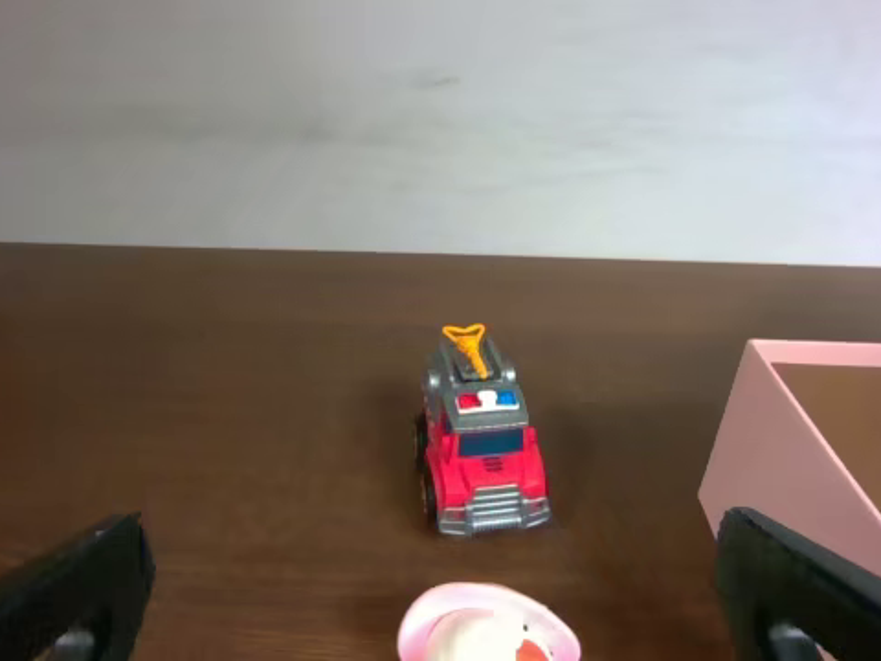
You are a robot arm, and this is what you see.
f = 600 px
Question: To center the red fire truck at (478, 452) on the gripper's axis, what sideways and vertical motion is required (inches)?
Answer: 0.8 inches to the right / 4.4 inches down

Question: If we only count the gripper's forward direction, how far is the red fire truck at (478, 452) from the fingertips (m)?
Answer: Around 0.170 meters

